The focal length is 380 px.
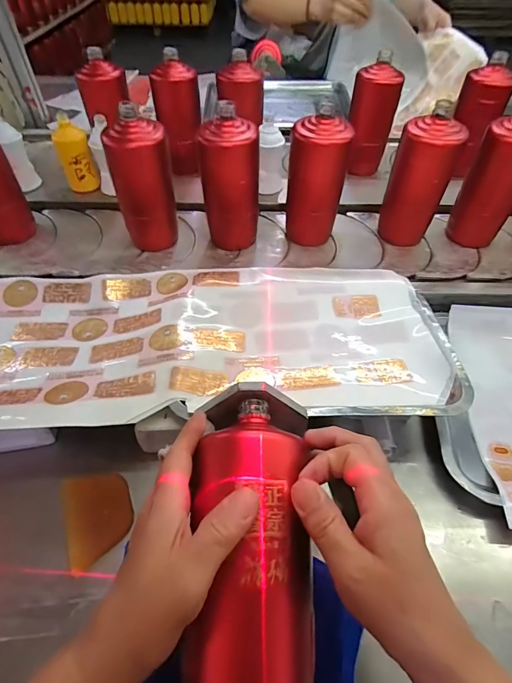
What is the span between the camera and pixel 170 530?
0.218 metres

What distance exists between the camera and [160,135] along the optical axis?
1.645ft

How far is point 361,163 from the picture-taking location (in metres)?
0.758

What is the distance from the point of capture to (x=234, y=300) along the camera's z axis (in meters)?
0.477

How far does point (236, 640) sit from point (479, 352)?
1.440ft

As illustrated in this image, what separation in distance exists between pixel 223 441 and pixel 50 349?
278 millimetres

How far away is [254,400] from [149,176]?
381mm

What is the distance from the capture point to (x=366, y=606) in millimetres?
196

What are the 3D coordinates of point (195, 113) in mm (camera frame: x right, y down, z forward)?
(-112, -420, 703)

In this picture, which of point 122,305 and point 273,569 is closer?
point 273,569

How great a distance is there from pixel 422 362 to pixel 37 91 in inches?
38.89

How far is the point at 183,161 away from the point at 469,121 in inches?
21.01

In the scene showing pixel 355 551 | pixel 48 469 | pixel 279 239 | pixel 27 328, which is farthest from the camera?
pixel 279 239

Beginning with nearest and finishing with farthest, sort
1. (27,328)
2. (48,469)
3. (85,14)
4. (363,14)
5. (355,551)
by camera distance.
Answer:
(355,551) < (48,469) < (27,328) < (363,14) < (85,14)

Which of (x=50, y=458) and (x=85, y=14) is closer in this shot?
(x=50, y=458)

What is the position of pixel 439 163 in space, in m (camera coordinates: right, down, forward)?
(0.246, -0.238, 0.512)

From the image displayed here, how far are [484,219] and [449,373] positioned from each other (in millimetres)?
327

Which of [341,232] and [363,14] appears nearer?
[341,232]

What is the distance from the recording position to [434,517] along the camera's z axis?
14.25 inches

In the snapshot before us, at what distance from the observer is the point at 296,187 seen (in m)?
0.561

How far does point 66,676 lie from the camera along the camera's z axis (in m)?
0.192

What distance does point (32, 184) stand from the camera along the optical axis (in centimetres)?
67.5

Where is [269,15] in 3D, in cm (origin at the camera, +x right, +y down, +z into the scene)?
(3.4, -84.3, 98.8)
